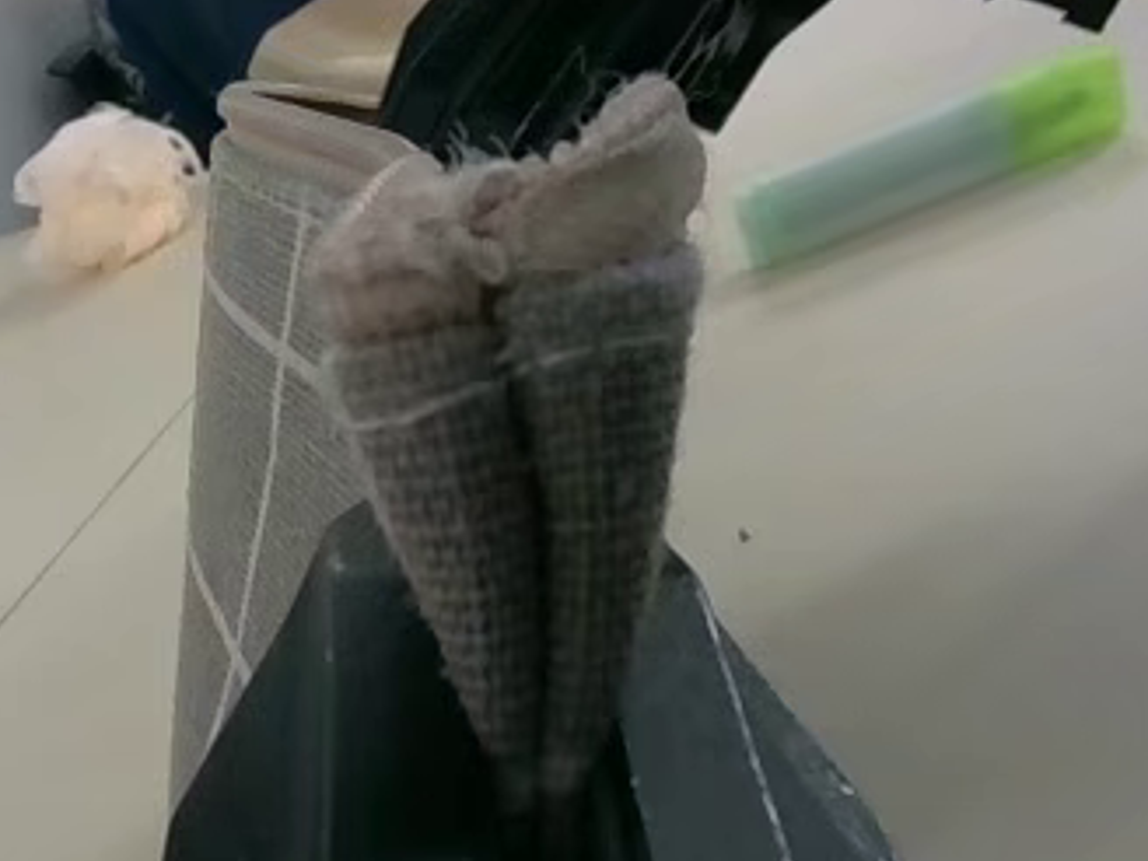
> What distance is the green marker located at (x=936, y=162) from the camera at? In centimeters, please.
Approx. 38 centimeters.
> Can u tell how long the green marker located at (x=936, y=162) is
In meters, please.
Approx. 0.11 meters.
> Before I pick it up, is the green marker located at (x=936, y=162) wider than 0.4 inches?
Yes.
